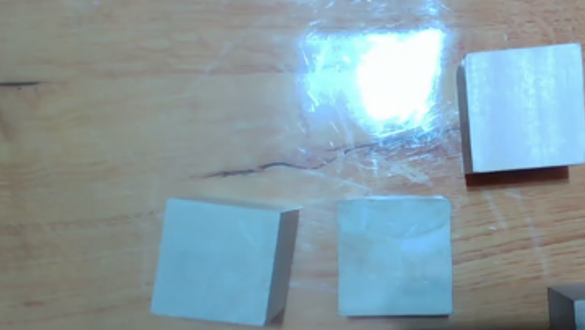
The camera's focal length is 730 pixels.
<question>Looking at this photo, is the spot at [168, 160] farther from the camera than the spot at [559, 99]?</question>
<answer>Yes.</answer>
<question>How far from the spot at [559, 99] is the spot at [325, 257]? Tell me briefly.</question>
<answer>I get 160 mm.</answer>
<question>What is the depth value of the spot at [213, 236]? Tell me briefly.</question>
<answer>Somewhere near 374 mm.</answer>
